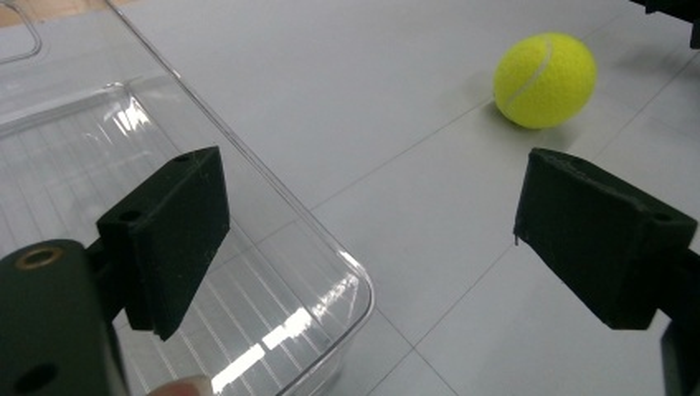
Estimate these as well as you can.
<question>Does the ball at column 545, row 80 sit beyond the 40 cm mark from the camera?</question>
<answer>no</answer>
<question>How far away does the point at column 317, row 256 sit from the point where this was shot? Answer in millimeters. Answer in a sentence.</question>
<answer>From the lens, the point at column 317, row 256 is about 190 mm away.</answer>
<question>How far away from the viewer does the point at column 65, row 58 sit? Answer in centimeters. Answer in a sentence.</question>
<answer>The camera is separated from the point at column 65, row 58 by 27.6 cm.</answer>
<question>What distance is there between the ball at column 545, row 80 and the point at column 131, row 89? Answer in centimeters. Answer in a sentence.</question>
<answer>The point at column 131, row 89 lies at a distance from the ball at column 545, row 80 of about 29.1 cm.</answer>
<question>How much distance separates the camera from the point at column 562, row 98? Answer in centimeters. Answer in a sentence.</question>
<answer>The point at column 562, row 98 lies at roughly 23.8 cm from the camera.</answer>
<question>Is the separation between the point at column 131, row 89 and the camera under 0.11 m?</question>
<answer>no</answer>
